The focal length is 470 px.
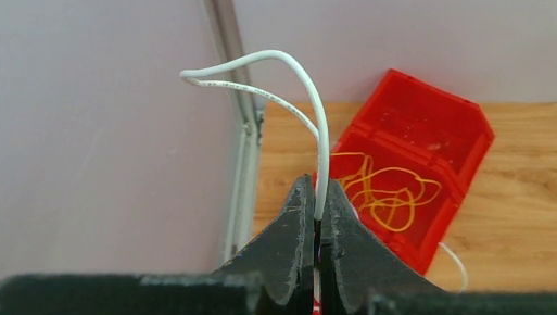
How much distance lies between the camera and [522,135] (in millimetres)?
696

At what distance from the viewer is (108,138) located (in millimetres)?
352

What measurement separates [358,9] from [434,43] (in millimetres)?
127

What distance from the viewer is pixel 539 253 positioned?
0.60 metres

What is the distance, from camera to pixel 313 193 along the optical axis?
0.411 feet

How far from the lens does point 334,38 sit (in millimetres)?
648

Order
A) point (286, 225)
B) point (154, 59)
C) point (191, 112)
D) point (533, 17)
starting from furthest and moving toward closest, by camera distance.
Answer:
1. point (533, 17)
2. point (191, 112)
3. point (154, 59)
4. point (286, 225)

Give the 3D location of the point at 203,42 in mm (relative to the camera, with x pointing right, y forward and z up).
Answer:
(-90, 577, 140)

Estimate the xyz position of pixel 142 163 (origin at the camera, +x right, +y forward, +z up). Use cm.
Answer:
(-11.5, 41.4, -0.5)

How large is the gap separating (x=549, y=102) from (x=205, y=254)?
0.58 m

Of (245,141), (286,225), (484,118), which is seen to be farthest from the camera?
(245,141)

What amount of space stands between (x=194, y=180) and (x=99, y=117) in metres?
0.23

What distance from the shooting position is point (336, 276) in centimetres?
7.6

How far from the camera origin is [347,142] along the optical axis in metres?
0.64

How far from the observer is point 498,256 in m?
0.60

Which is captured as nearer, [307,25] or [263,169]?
[307,25]

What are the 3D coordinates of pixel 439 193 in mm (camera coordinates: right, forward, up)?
(216, 616, -49)

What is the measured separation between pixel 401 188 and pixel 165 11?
371 millimetres

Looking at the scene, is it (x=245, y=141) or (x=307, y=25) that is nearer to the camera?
(x=307, y=25)

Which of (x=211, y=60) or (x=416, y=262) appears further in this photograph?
(x=211, y=60)

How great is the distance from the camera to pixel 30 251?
0.894 ft

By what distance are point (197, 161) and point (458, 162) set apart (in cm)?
36.4

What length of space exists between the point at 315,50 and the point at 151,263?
0.38 meters
